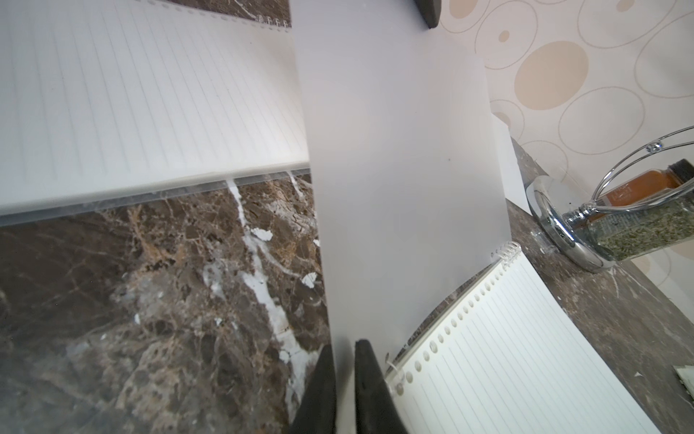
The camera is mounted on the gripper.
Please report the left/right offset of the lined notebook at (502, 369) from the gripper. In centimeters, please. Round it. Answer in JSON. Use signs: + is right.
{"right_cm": 10}
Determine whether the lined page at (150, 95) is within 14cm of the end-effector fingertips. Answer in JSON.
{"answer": false}
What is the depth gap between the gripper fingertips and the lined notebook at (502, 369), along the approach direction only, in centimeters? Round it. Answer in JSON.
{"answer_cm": 4}
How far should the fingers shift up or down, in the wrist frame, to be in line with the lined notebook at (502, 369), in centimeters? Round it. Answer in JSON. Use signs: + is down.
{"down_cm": 7}
